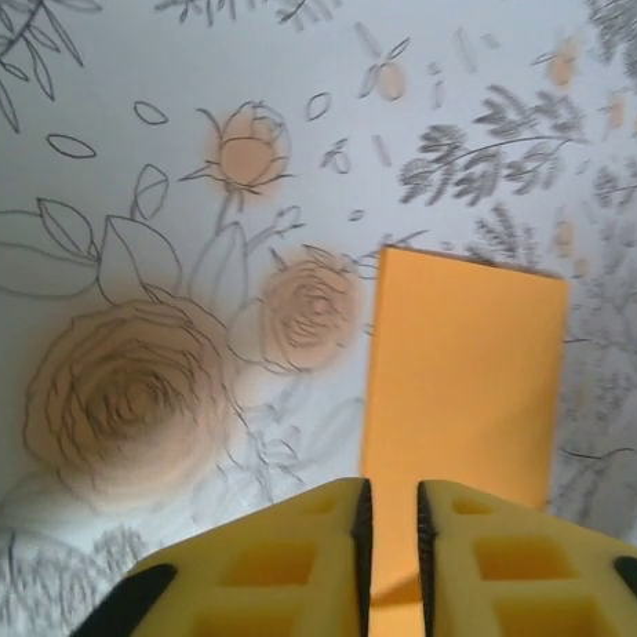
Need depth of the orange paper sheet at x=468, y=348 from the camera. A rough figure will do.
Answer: 17 centimetres
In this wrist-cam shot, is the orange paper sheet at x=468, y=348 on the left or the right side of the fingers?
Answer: right
